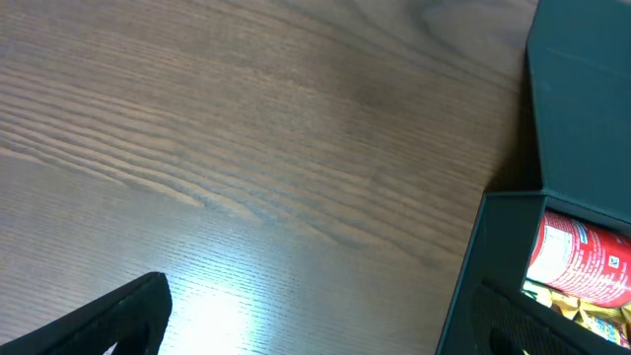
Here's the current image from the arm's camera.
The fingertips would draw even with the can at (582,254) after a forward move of 13 cm.
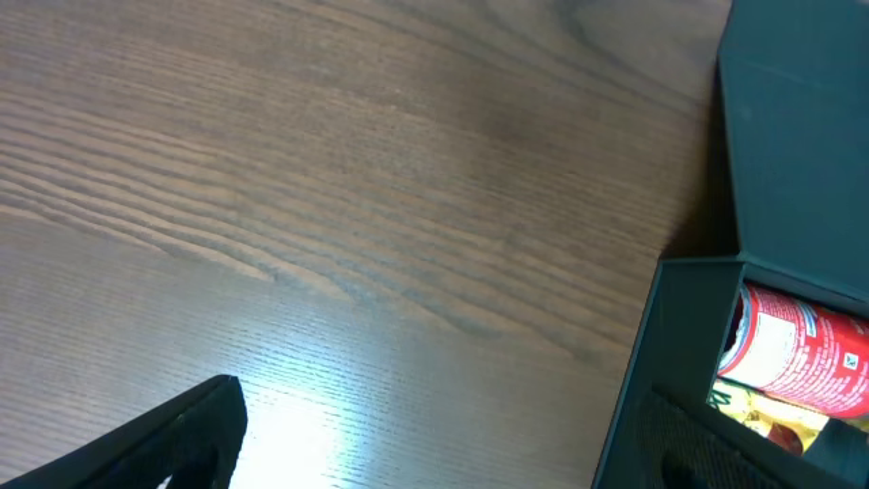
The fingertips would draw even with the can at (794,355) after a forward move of 13 cm.
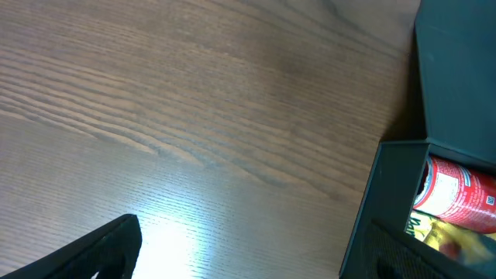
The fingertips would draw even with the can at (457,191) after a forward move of 13 cm.
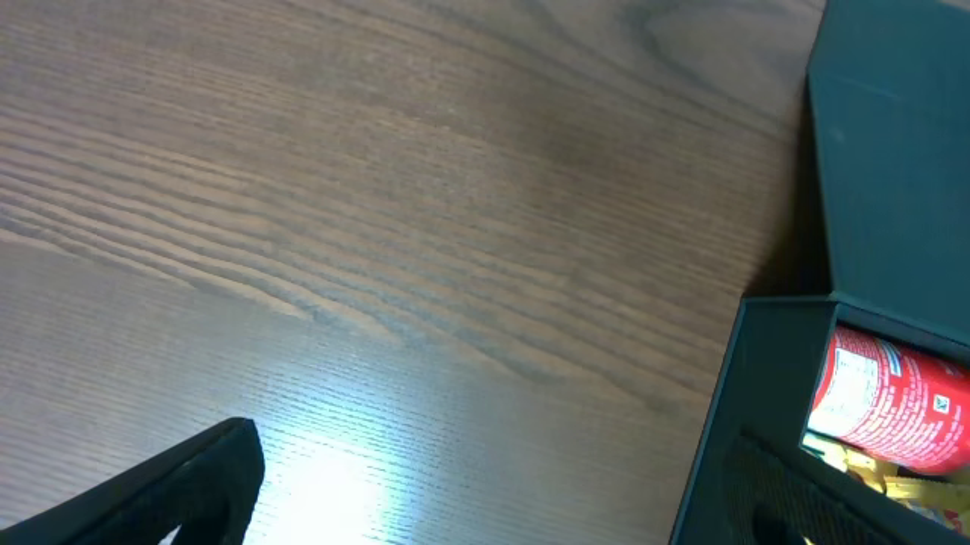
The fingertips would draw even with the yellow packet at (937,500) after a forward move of 13 cm.
